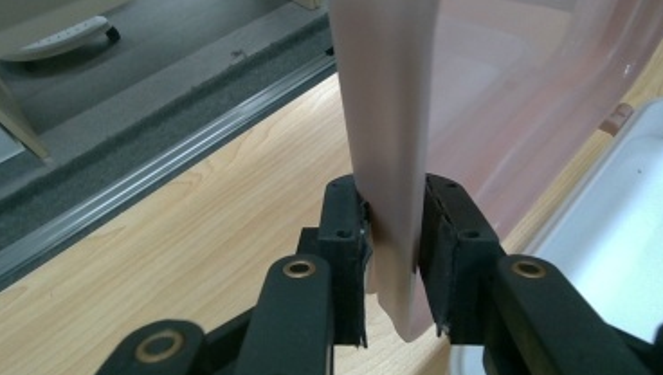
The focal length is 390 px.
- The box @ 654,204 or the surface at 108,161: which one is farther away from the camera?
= surface at 108,161
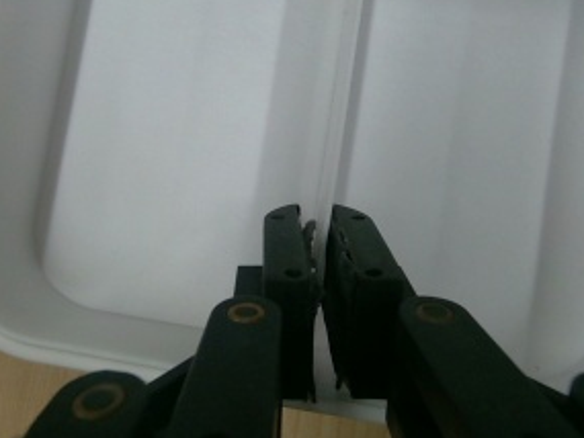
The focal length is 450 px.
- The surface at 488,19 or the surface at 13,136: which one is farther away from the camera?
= surface at 488,19
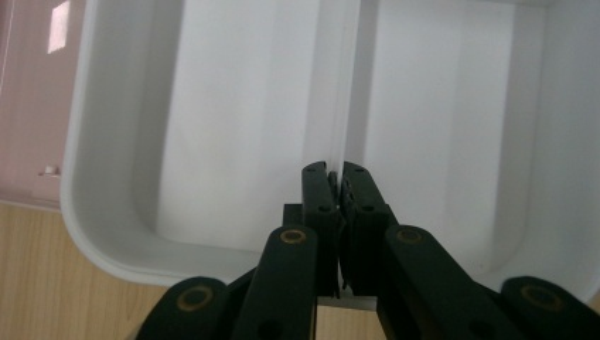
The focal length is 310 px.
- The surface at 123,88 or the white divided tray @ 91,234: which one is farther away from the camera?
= surface at 123,88
